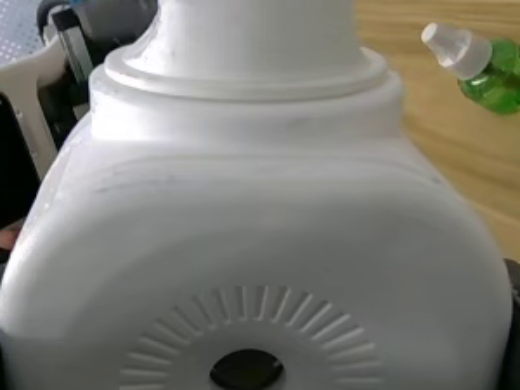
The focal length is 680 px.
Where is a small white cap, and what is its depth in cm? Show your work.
Pixel: (461, 51)
Opposite edges: (421, 35), (486, 64)
Size in the image = √((486 − 421)² + (64 − 35)²) = 71 px
True size ≈ 4.4 cm
Depth = focal length × true size / size in the image = 680 × 4.4 / 71 = 42.1 cm
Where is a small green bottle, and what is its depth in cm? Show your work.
Pixel: (500, 73)
Opposite edges: (463, 90), (493, 40)
Size in the image = √((493 − 463)² + (90 − 40)²) = 58 px
True size ≈ 3.6 cm
Depth = focal length × true size / size in the image = 680 × 3.6 / 58 = 42.2 cm
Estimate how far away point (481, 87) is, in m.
0.431
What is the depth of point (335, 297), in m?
0.070
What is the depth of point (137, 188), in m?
0.068
